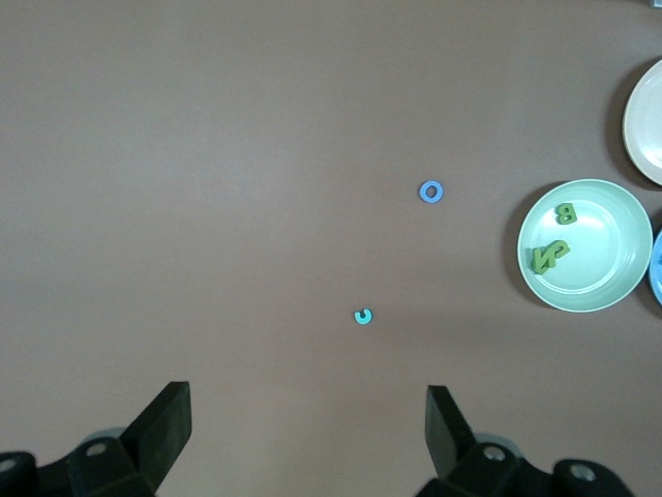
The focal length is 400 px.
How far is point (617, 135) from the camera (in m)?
0.597
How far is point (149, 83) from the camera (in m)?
0.598
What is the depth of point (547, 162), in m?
0.603
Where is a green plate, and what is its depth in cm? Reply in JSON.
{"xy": [584, 243], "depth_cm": 61.0}
